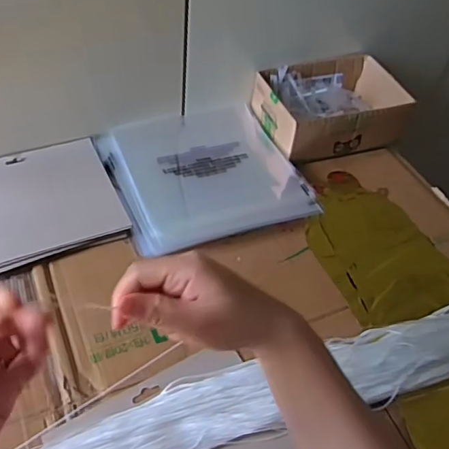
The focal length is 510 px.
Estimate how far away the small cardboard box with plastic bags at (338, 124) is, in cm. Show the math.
Endpoints: (258, 121), (409, 94)
Real span ≈ 21.4 cm
Apparent span = √((409 − 258)² + (121 − 94)²) = 153 px
Depth = focal length × real span / apparent span = 510 × 21.4 / 153 = 71.3 cm
